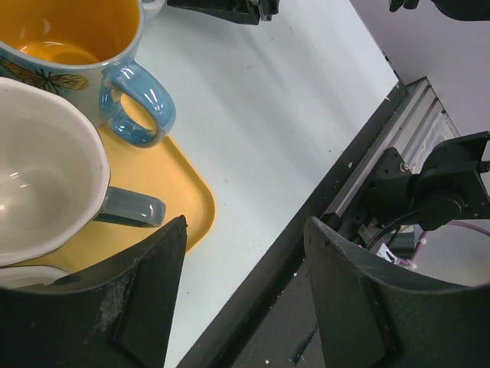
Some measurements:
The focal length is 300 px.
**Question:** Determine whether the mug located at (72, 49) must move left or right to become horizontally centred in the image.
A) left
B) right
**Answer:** B

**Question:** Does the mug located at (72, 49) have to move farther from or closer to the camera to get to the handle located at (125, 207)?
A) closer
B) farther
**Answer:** A

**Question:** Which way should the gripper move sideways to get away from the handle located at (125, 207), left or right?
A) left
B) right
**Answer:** B

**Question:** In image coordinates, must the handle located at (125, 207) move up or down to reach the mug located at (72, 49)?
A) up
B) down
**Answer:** A

